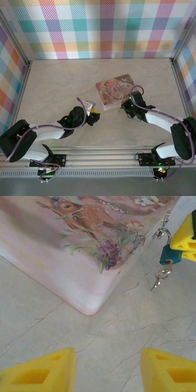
1. From the wrist camera, does the key at pixel (161, 276) show up left or right of the gripper?
Right.
2. Along the approach axis only, how far from the fingertips to the key at pixel (161, 276) in meters?
0.162 meters.
